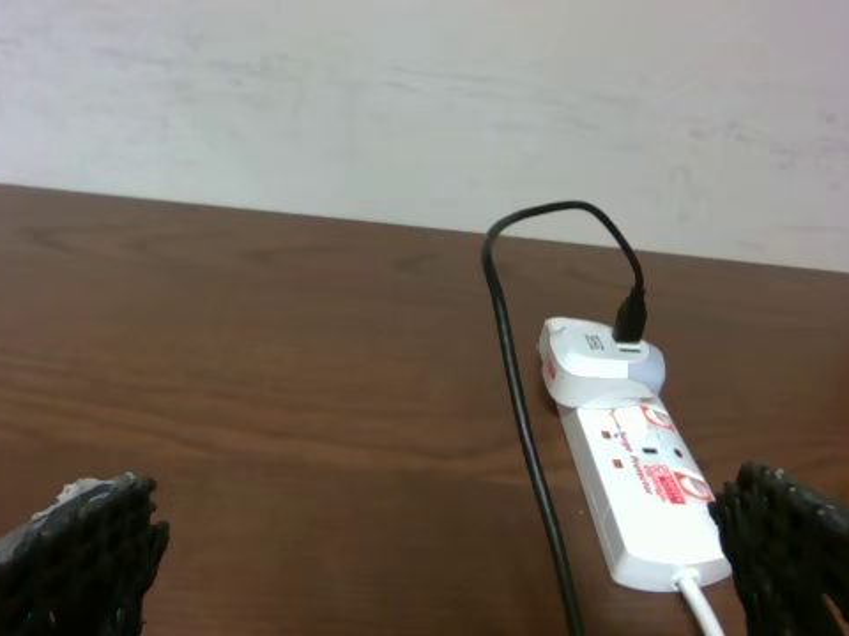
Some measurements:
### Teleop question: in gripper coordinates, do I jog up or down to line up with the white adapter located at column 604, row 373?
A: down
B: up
A: down

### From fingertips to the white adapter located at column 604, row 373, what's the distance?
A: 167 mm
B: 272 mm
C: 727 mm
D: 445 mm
B: 272 mm

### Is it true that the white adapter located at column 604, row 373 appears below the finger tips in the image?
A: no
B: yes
A: no

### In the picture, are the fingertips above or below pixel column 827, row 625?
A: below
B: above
B: above

